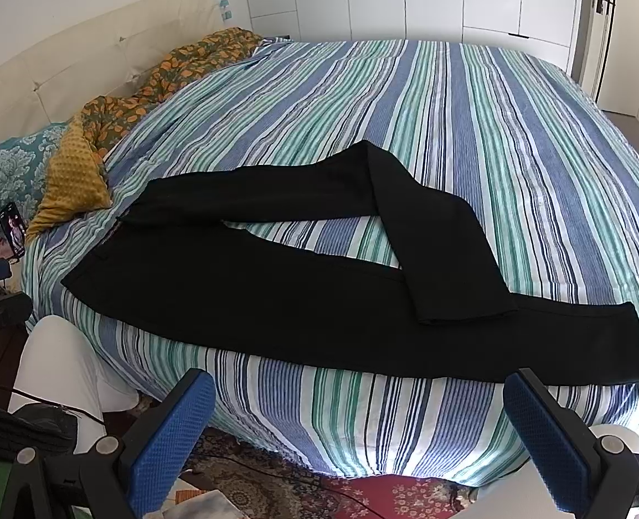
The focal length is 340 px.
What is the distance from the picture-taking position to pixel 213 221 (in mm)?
536

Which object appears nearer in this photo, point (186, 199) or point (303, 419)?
point (303, 419)

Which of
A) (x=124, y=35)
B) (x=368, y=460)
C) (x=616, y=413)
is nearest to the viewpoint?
(x=616, y=413)

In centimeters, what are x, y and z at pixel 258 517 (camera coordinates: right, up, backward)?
(-14.5, -53.4, -55.5)

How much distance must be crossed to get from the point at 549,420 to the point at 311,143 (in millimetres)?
683

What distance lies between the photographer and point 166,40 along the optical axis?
3.700ft

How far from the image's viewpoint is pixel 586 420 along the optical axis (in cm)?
23.8

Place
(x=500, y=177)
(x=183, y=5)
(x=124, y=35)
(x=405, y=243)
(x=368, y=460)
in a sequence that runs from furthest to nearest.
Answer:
(x=183, y=5) → (x=124, y=35) → (x=500, y=177) → (x=405, y=243) → (x=368, y=460)

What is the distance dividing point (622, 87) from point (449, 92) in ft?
7.366

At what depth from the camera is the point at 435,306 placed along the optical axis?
1.128ft

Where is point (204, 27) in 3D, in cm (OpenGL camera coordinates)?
(-60.2, 113.2, -132.4)

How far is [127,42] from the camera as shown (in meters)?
0.948

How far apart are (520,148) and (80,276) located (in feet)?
2.837

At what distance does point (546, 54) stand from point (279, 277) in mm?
2320

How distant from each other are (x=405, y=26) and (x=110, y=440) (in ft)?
7.856

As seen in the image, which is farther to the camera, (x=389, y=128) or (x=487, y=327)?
(x=389, y=128)

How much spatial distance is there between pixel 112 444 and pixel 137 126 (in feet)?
3.277

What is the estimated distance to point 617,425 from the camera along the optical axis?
214mm

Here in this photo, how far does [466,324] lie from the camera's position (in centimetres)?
32.5

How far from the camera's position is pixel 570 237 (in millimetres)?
408

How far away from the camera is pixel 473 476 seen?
1.133 ft

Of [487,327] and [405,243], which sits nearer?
[487,327]

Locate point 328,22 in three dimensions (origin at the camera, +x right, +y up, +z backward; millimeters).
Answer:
(9, 1607, -1903)
